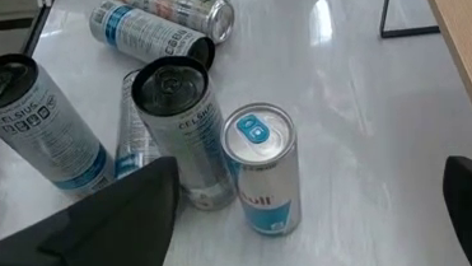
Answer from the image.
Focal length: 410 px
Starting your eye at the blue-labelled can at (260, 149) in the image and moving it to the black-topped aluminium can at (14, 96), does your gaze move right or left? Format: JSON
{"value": "left"}
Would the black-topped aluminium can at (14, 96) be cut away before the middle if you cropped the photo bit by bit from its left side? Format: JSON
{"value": "yes"}
